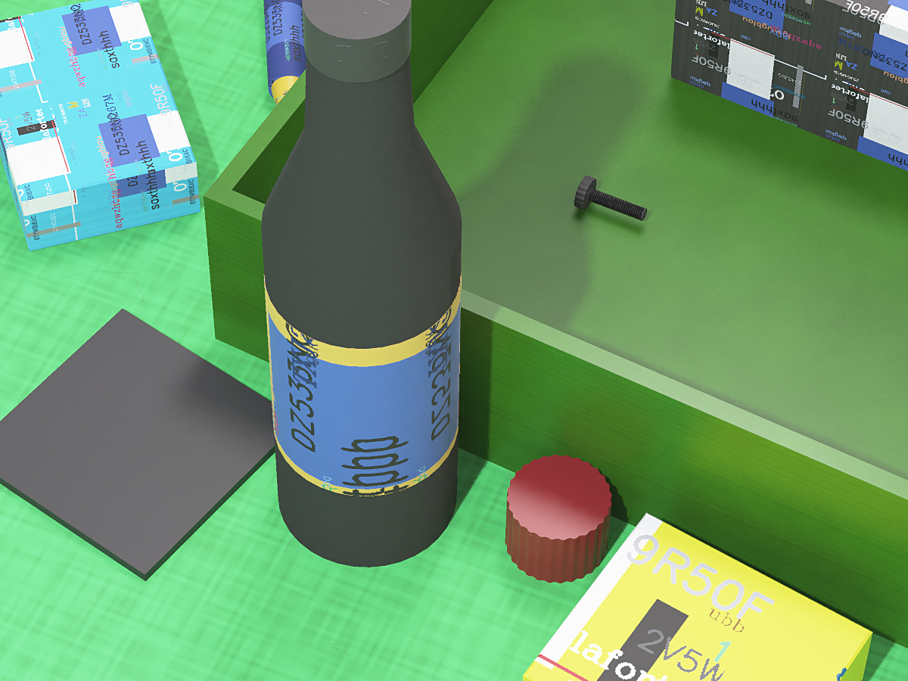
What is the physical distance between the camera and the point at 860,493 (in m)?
0.920

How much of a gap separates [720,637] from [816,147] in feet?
0.780

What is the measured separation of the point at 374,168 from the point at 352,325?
2.19 inches

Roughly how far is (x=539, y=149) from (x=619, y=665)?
242mm

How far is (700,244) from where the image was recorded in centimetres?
106.8

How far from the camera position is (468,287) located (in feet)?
3.460

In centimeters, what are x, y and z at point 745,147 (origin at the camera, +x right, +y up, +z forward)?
(10.7, 7.1, 109.8)

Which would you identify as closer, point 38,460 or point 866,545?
point 866,545

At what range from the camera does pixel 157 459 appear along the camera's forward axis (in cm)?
100.5

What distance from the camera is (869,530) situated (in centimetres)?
93.1

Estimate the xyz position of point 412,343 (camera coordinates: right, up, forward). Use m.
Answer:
(-0.013, -0.001, 0.898)

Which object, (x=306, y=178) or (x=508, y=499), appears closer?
(x=306, y=178)

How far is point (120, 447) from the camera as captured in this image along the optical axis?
1008 mm

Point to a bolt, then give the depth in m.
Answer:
[604,200], 1.071 m

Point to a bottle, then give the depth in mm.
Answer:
[363,301], 876 mm

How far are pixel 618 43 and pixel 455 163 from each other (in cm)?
8.7

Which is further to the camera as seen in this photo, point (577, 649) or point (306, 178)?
point (577, 649)

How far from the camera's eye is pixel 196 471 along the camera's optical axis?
100.2 cm

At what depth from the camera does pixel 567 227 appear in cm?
107.3
